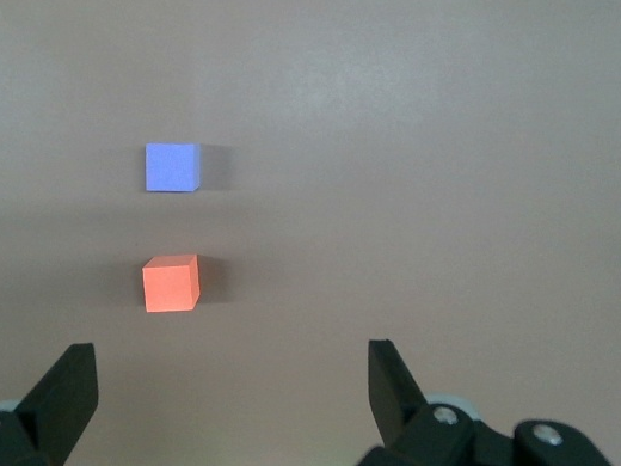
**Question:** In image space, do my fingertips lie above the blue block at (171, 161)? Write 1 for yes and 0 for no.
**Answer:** 0.

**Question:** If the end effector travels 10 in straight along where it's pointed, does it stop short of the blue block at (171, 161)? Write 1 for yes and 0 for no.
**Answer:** 1

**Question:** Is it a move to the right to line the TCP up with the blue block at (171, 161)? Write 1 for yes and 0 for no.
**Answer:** 0

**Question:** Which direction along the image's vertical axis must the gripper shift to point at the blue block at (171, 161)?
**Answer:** Shift up.

